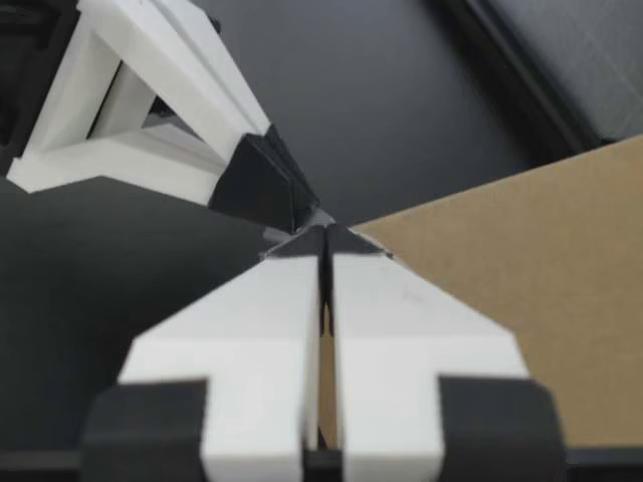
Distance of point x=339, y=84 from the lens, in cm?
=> It's about 38 cm away.
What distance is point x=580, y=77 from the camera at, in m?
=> It's 0.34 m away.
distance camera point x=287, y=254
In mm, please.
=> Around 103 mm.
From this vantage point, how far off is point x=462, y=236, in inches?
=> 7 in from the camera.
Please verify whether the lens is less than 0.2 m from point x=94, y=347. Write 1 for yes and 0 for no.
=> 0
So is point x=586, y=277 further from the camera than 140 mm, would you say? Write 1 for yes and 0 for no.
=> 1
